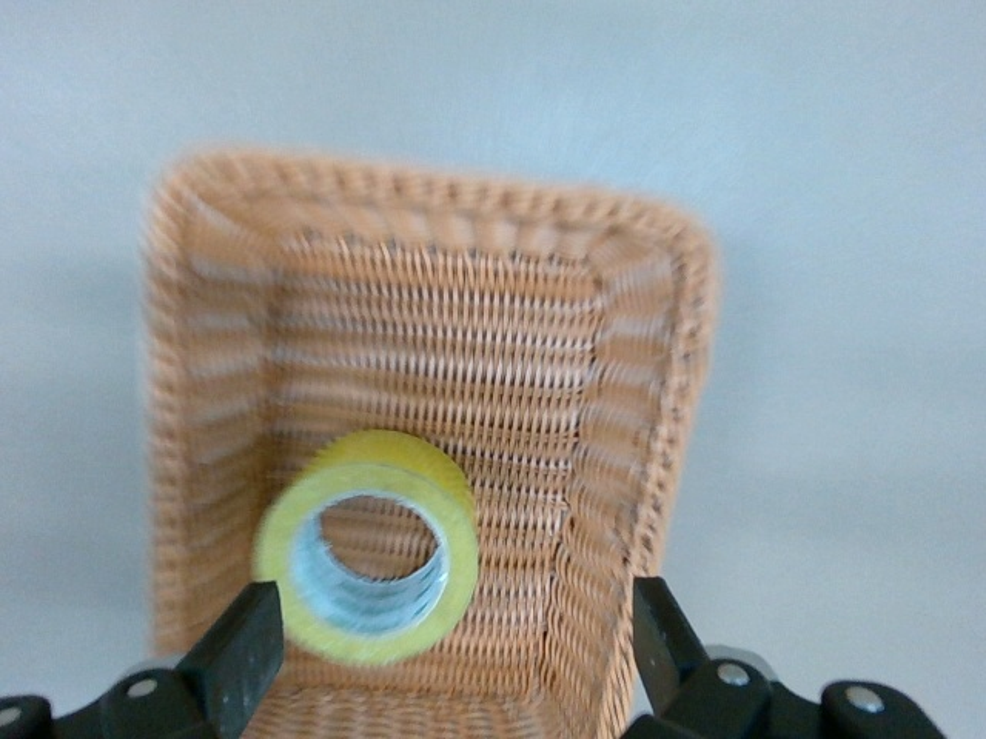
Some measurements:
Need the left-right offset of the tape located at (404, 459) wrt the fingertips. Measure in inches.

1.3 left

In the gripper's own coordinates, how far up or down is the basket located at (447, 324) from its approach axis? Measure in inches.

2.6 up

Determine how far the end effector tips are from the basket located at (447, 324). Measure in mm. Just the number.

169

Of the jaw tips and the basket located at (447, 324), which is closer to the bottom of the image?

the jaw tips

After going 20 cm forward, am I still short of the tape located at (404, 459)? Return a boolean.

false

